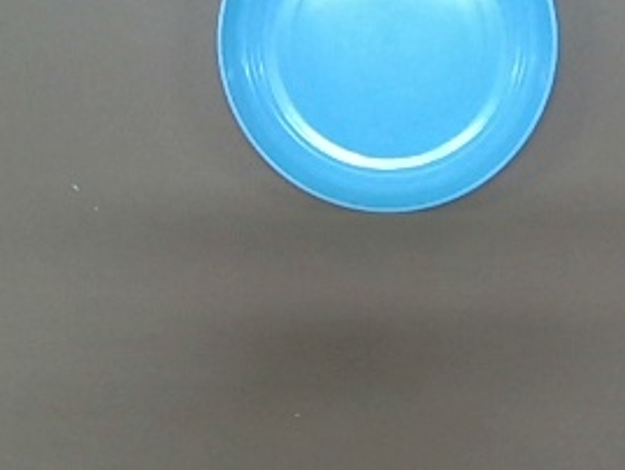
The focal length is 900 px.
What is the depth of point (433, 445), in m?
0.587
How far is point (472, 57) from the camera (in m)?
0.540
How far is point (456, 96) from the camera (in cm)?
54.4
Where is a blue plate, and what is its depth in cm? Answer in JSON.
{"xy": [386, 12], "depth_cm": 53.7}
